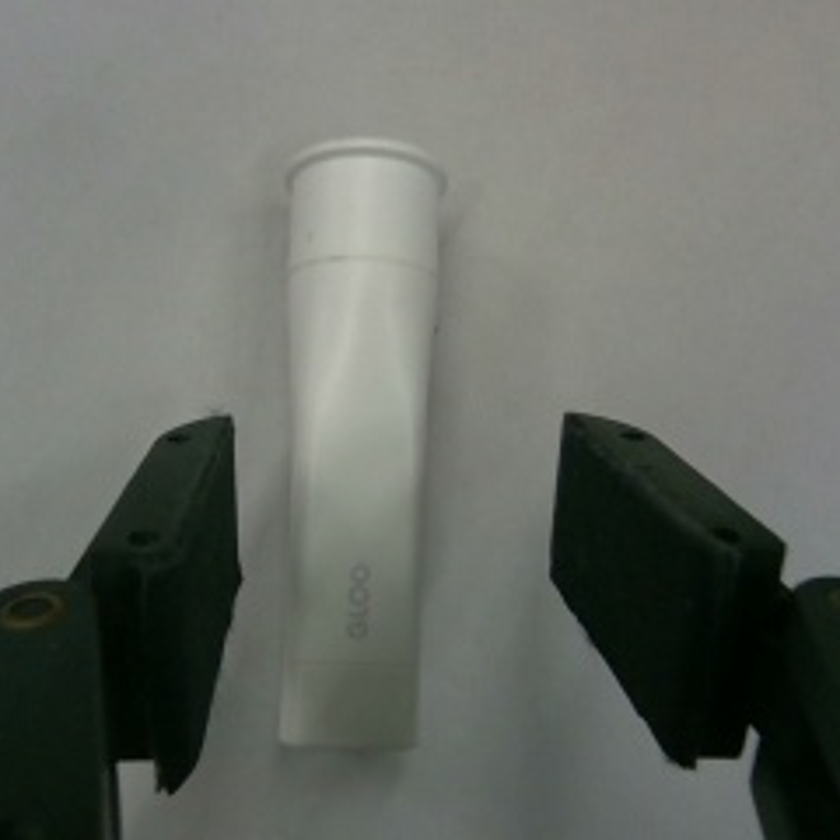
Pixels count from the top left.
> Would a 0.04 m slot accommodate the white glue tube widthwise?
yes
> The white glue tube, length end to end?
0.087 m
